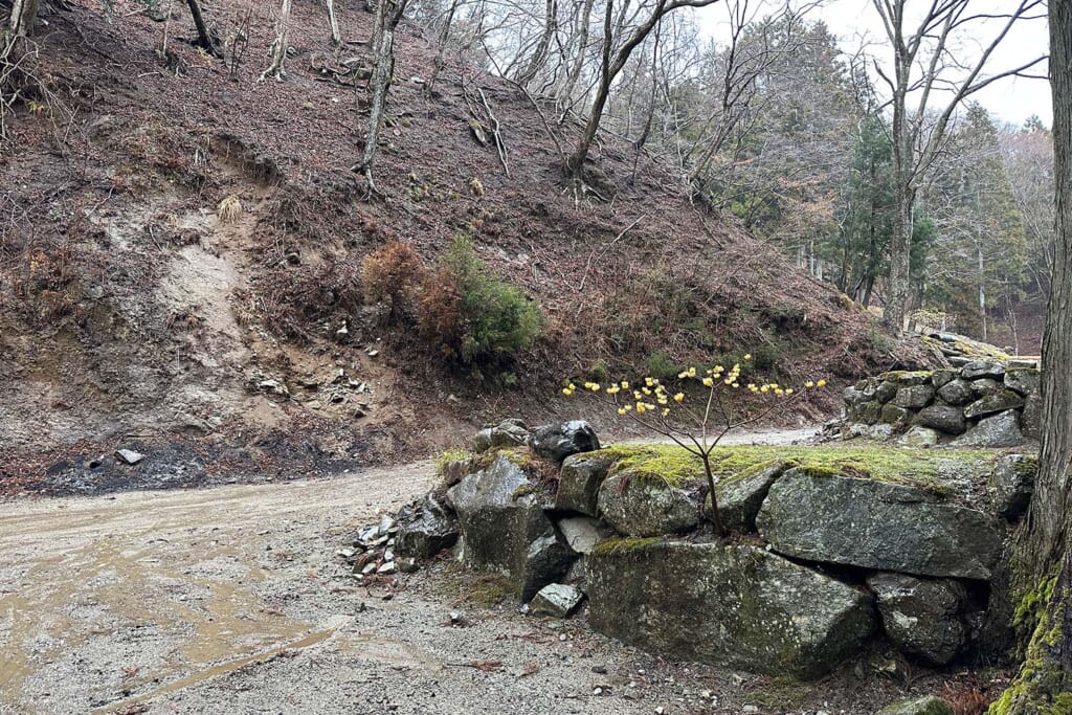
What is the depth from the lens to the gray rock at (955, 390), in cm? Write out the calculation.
Opposite edges: (937, 392), (972, 392)
True span parallel to the image plane ≈ 37.4 cm
Span in pixels = 972 − 937 = 35 px
Focal length ≈ 630 px
Distance = focal length × true span / span in pixels = 630 × 37.4 / 35 = 673.2 cm
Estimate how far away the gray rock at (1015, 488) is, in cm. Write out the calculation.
Opposite edges: (1021, 453), (1007, 523)
True span parallel to the image plane ≈ 34.0 cm
Span in pixels = √((1021 − 1007)² + (523 − 453)²) = 71 px
Distance = focal length × true span / span in pixels = 630 × 34.0 / 71 = 301.7 cm
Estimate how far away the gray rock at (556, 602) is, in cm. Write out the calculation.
Opposite edges: (533, 597), (581, 603)
True span parallel to the image plane ≈ 31.8 cm
Span in pixels = √((581 − 533)² + (603 − 597)²) = 48 px
Distance = focal length × true span / span in pixels = 630 × 31.8 / 48 = 417.4 cm
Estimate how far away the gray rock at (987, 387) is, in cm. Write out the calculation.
Opposite edges: (971, 390), (1000, 383)
True span parallel to the image plane ≈ 29.5 cm
Span in pixels = √((1000 − 971)² + (390 − 383)²) = 30 px
Distance = focal length × true span / span in pixels = 630 × 29.5 / 30 = 619.5 cm
